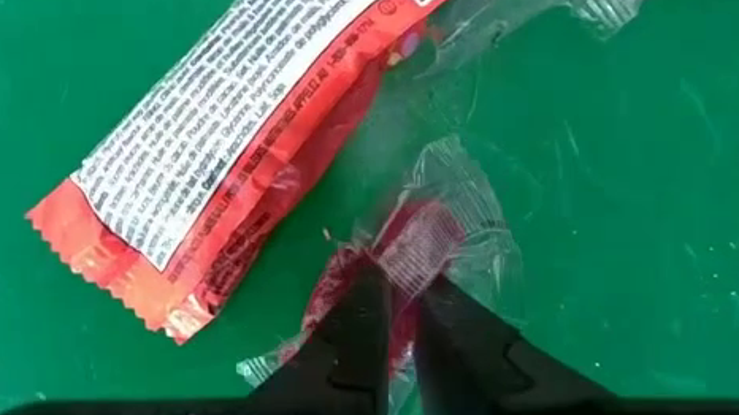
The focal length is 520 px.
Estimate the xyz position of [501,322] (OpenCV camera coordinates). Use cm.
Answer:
(2.0, 1.8, 8.0)

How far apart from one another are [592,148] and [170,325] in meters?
0.10

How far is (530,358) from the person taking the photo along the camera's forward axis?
0.07 metres

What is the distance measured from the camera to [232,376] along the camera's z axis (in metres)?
0.11

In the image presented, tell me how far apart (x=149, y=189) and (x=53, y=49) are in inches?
1.32

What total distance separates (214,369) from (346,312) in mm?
42

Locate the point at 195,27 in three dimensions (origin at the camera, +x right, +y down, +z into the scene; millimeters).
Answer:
(-34, -35, 99)

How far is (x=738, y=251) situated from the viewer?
12.6 centimetres

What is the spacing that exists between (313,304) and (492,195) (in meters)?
0.04

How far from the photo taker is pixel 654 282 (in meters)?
0.12

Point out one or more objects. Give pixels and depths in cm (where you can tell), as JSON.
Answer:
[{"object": "small clear-wrapped red candy", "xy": [422, 236]}, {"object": "longer red bar", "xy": [232, 119], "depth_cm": 8.6}]

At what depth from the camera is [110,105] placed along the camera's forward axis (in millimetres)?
98

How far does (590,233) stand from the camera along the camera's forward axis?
0.12m

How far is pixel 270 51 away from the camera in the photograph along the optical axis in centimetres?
8.4

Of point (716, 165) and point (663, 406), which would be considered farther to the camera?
point (716, 165)

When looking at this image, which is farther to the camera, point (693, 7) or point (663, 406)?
point (693, 7)

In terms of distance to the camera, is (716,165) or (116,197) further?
(716,165)

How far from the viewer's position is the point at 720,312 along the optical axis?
0.417 feet
